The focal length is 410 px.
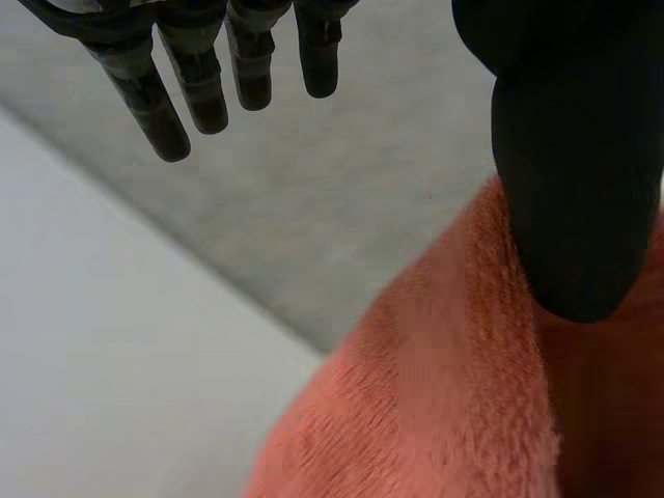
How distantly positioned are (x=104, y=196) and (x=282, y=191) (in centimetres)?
24.5

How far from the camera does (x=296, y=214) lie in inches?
22.15

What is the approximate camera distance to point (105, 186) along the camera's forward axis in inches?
21.97

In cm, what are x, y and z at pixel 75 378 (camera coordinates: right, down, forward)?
(-28.9, 14.1, 45.2)

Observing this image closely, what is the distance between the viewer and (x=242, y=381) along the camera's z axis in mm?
504

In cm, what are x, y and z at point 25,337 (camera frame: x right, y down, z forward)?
(-34.5, 9.6, 45.2)

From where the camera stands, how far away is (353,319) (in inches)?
23.66

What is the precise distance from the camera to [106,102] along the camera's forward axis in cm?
52.9

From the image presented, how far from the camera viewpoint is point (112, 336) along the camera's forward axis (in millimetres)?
480

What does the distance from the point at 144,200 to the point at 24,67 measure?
0.220m

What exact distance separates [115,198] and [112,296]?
14.4 centimetres

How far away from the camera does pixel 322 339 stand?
0.611m

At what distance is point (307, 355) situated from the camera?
0.570 metres

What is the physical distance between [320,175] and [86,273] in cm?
31.9

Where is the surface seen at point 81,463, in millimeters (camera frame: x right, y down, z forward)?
(-266, 223, 427)

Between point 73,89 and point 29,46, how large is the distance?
0.070 m

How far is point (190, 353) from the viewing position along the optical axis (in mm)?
495

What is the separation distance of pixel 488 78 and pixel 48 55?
1.840 ft
